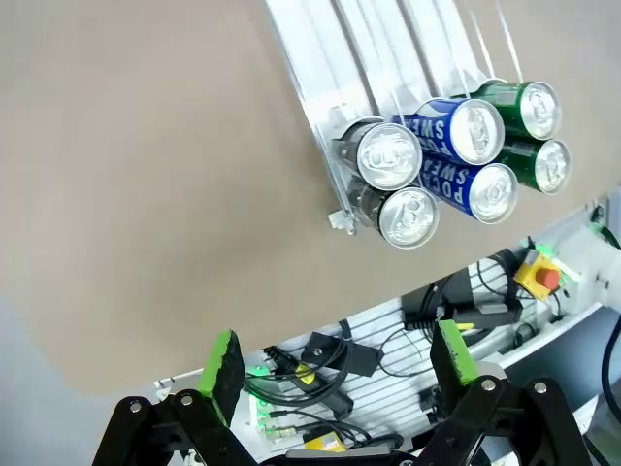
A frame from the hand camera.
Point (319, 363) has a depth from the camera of 622 millimetres.
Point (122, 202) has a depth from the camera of 364 millimetres.
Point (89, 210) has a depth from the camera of 360 millimetres.
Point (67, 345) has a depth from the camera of 415 millimetres.
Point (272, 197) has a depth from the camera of 386 millimetres.
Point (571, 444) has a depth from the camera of 62 millimetres.
